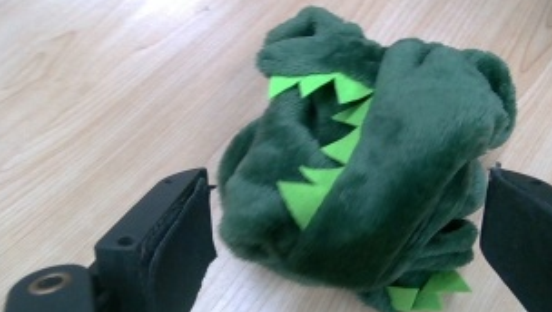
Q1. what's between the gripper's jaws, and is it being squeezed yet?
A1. a plush toy, doesn't look gripped yet

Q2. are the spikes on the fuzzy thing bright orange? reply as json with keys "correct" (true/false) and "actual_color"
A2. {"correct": false, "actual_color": "bright green"}

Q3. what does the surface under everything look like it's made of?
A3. light wood, or a wood-look finish

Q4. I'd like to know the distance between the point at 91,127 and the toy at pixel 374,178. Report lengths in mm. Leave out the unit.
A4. 200

